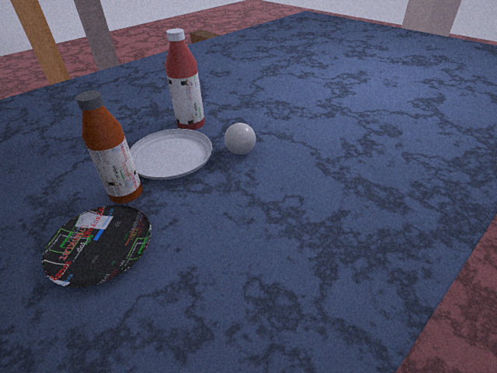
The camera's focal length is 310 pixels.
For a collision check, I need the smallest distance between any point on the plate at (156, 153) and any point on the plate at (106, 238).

Approximately 2.4 inches

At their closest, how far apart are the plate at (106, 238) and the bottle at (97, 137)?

Approximately 0.5 inches

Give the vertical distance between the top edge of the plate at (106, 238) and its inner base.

Approximately 0.3 inches

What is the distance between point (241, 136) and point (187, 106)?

Approximately 5.9 inches

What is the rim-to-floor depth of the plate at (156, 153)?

Approximately 0.5 inches

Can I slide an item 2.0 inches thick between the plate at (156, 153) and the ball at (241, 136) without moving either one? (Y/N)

N

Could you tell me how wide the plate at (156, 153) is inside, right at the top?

Approximately 5.8 inches

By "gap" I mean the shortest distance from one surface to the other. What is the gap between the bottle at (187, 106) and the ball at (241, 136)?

Approximately 3.9 inches

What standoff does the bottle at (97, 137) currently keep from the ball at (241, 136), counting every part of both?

Approximately 6.2 inches

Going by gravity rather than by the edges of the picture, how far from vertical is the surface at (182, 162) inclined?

Approximately 90°

